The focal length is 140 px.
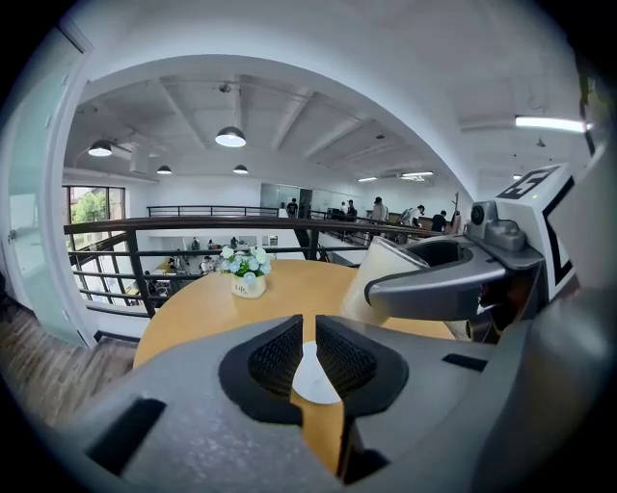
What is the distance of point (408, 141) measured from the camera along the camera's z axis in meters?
1.551

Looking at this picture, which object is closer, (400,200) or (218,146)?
(218,146)

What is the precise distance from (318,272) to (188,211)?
6808 mm

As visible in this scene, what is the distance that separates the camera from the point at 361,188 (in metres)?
7.481

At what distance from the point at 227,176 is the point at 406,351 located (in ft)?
22.756

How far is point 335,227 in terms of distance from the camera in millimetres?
1180

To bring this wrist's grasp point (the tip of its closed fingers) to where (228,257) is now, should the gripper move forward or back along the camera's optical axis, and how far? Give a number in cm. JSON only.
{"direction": "forward", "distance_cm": 31.8}

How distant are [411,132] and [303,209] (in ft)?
19.391

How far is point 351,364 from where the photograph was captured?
2.58 inches

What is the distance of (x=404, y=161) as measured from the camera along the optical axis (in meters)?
4.582

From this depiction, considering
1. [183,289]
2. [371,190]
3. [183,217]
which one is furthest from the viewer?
[371,190]

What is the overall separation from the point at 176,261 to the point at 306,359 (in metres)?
5.108

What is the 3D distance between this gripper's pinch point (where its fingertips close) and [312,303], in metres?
0.420

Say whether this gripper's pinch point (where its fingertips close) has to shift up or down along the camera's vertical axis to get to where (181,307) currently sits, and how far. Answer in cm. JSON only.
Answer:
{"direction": "down", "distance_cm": 15.0}

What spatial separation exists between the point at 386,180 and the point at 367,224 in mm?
6839

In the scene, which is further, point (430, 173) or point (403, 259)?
point (430, 173)

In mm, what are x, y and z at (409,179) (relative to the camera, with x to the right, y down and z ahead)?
(4614, -2986, 5577)

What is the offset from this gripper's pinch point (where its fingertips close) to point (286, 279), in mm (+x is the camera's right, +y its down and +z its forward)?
(-107, 108, 537)

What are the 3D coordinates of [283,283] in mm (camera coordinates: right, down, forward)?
(-106, 169, 610)

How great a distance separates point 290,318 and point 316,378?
0.264 m

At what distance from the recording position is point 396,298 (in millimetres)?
81

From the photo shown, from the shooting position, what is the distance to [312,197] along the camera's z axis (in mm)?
6975

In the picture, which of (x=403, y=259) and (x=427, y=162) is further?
(x=427, y=162)

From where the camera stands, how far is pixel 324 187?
709.7 cm

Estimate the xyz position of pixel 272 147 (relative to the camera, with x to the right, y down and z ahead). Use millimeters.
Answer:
(-1492, -4001, 5273)

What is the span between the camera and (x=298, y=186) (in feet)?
21.752

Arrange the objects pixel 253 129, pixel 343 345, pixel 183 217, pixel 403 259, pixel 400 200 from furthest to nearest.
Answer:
pixel 400 200 > pixel 253 129 > pixel 183 217 > pixel 403 259 > pixel 343 345
